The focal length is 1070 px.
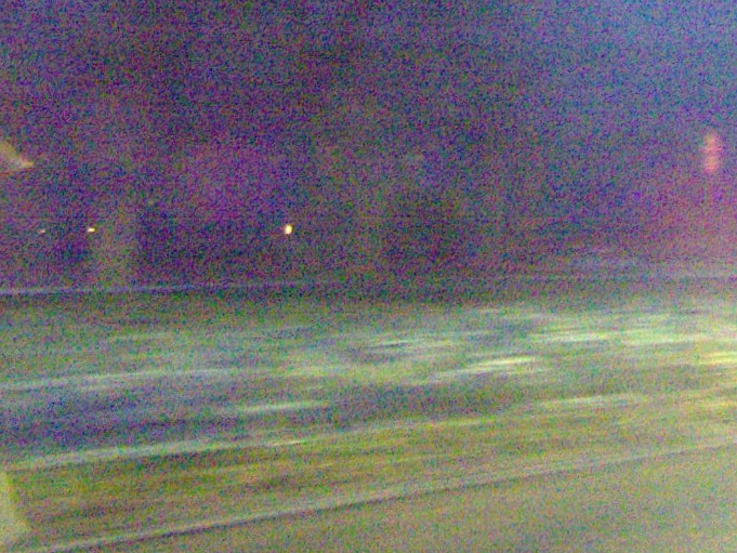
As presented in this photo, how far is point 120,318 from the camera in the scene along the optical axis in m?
11.3

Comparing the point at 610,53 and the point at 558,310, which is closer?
the point at 558,310

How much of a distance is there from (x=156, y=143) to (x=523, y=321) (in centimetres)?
1811

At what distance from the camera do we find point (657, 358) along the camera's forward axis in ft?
26.2

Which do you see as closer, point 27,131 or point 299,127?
point 299,127

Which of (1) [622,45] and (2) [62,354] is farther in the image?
(1) [622,45]

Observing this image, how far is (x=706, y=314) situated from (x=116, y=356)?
19.0 ft

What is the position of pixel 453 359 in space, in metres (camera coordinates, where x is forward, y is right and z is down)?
(8.25, 0.67, 0.61)

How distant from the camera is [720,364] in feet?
24.5

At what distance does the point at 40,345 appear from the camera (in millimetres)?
9366

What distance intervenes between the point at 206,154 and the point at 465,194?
5.68 m

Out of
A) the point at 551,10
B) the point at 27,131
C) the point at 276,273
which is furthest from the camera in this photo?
the point at 27,131

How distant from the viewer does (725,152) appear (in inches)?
1267

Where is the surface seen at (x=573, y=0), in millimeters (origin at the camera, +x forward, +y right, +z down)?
(20284, 4002, -5188)

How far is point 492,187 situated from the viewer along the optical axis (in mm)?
20836

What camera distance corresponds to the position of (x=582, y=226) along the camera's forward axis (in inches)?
1414

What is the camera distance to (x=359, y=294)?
1420 centimetres

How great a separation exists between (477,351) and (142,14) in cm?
651

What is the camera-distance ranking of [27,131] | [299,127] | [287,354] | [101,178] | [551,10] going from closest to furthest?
[287,354]
[101,178]
[551,10]
[299,127]
[27,131]

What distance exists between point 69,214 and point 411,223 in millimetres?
10961

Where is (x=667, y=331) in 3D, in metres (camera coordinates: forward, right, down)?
(9.64, 2.76, 0.50)

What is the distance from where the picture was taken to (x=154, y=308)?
39.1 feet

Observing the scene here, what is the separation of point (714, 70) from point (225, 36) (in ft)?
73.7
